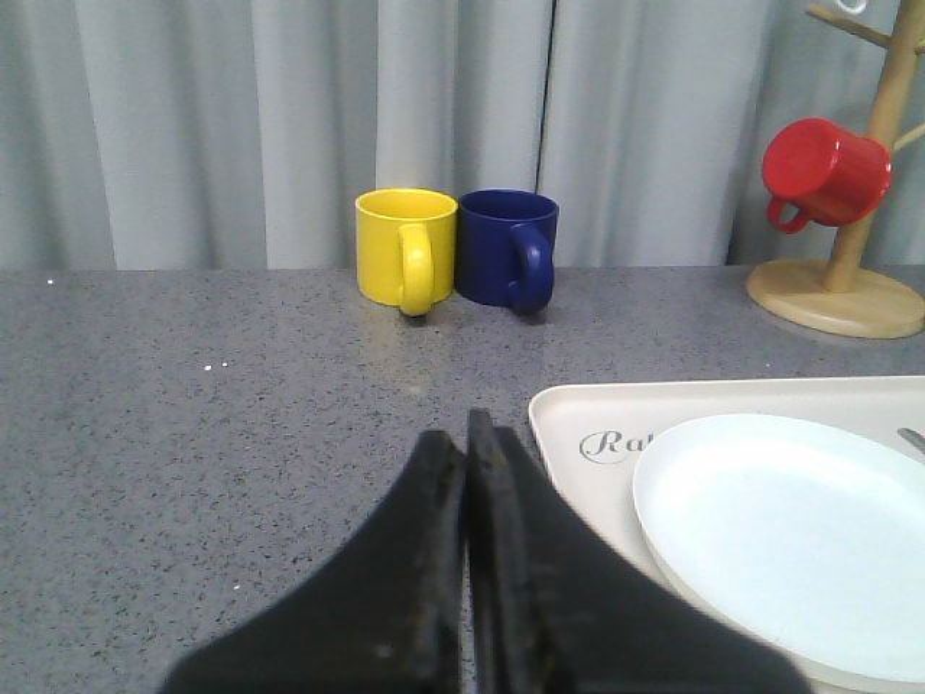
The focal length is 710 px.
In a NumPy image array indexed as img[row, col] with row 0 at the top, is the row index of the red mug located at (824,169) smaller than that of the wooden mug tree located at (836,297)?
Yes.
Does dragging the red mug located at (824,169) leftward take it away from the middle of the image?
No.
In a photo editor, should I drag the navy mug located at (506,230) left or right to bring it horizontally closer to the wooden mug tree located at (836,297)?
Right.
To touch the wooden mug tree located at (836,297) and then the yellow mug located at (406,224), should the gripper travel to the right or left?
Left.
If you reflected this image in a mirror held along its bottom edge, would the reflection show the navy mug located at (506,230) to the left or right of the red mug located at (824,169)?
Left.
